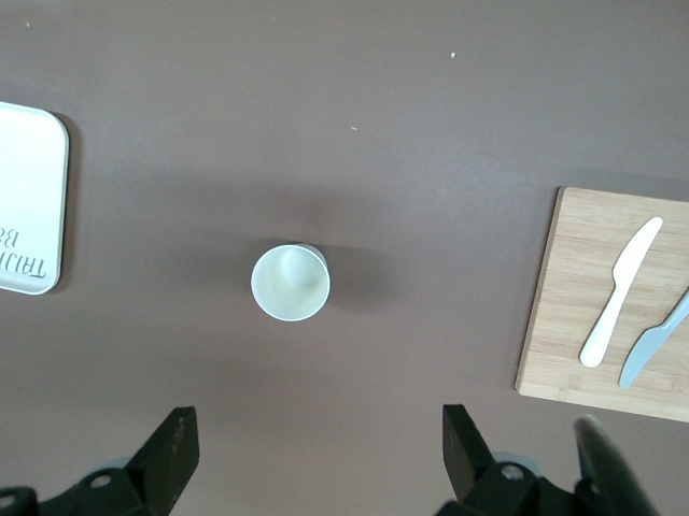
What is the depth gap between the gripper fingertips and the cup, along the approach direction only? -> roughly 32.5 cm
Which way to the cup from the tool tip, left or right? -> left
